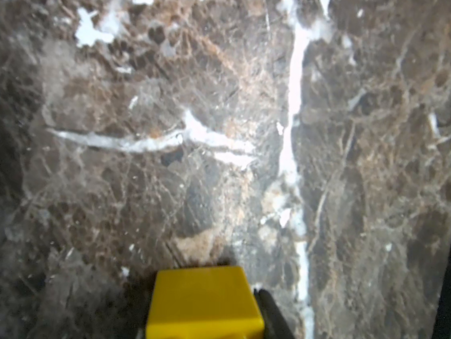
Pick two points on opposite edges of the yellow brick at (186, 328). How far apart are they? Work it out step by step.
Physical size ~ 3.2 cm
Edges: (145, 331), (263, 323)
Apparent size = sqrt((263 - 145)**2 + (331 - 323)**2) = 118 px
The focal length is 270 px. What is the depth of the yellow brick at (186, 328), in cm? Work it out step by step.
Distance from the camera = focal length * physical size / apparent size = 270 * 3.2 / 118 = 7.3 cm
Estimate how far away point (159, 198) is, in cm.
9.9
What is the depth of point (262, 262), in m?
0.110
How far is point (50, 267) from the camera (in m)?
0.092
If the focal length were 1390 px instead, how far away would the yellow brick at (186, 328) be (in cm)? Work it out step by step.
Distance from the camera = focal length * physical size / apparent size = 1390 * 3.2 / 118 = 37.7 cm
